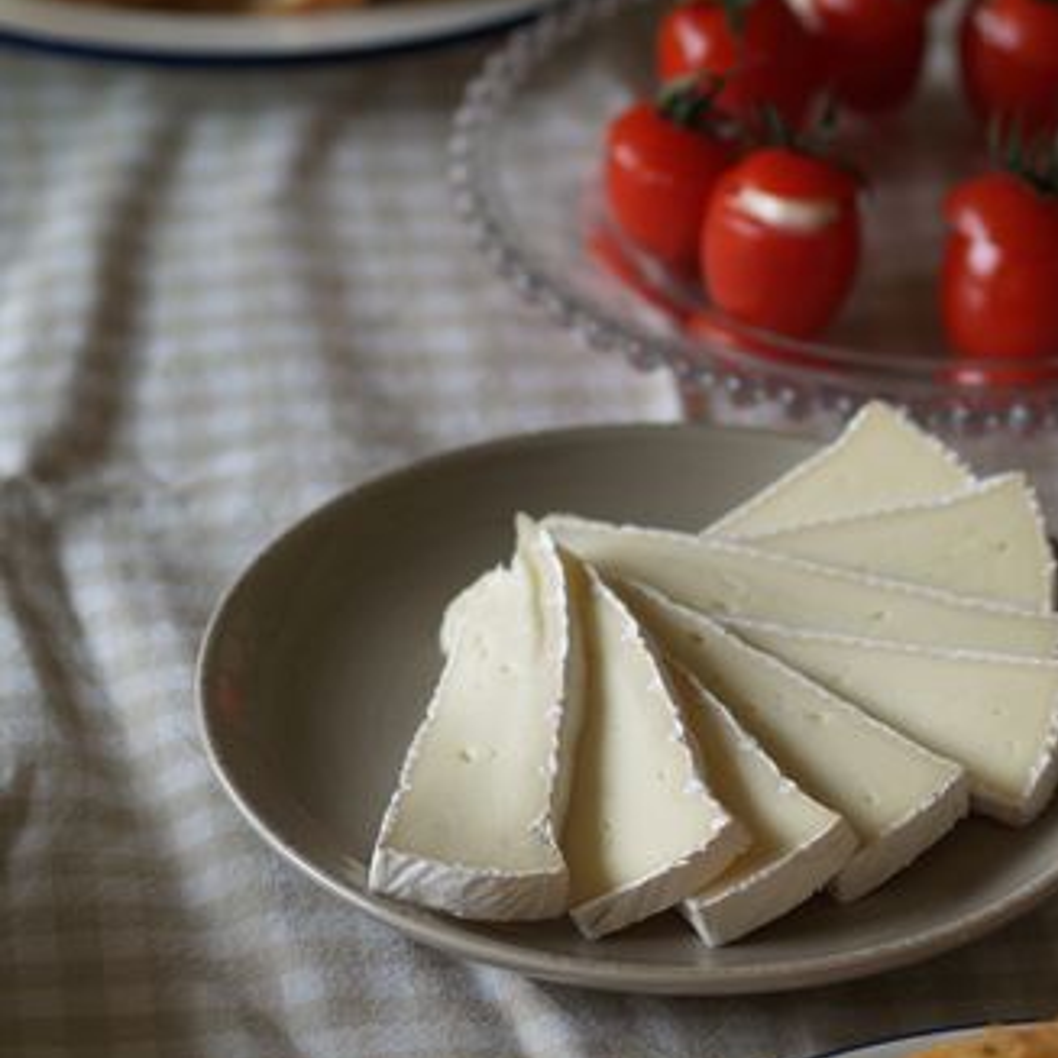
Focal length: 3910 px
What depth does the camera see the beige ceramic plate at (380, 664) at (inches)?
approx. 26.7 inches
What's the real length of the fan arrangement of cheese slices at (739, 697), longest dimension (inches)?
approx. 4.7 inches
